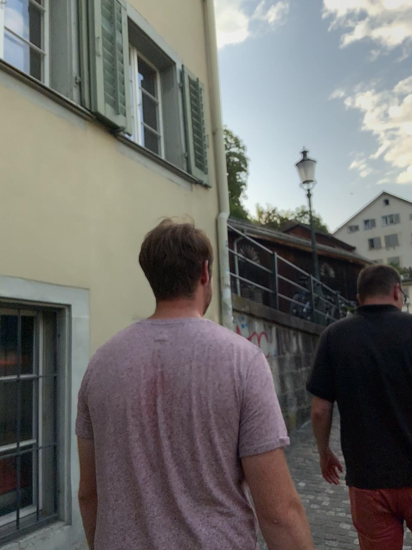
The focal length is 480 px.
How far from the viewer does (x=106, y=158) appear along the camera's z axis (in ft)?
11.9

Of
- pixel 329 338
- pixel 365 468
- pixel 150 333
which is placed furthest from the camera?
pixel 329 338

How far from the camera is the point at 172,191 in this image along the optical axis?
457 cm

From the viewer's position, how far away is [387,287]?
1964mm

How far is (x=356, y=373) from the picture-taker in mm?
1835

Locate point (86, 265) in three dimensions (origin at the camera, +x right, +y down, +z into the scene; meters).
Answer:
(-0.82, -0.07, 3.29)

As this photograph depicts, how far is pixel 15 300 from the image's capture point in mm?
2865

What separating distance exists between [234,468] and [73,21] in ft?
11.4

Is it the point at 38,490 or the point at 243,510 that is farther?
the point at 38,490

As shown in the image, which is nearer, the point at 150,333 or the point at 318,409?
the point at 150,333

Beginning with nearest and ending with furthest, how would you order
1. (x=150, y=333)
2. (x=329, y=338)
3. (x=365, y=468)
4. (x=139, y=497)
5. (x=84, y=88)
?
1. (x=139, y=497)
2. (x=150, y=333)
3. (x=365, y=468)
4. (x=329, y=338)
5. (x=84, y=88)

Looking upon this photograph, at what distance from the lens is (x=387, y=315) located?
1.90 metres

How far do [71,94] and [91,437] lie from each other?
9.70 feet

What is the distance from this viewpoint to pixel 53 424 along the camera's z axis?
3.10 meters

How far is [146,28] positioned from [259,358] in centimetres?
413

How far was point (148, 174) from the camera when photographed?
416cm

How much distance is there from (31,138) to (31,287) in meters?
0.93

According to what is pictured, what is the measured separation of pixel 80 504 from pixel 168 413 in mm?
369

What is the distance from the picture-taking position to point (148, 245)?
1175 mm

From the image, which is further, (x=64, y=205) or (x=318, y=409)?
(x=64, y=205)

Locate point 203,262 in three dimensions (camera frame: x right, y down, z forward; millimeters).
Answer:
(-6, -31, 1235)

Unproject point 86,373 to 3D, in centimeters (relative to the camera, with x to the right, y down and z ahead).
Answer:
(-29, 23, 114)

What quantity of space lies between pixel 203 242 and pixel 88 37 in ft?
9.52
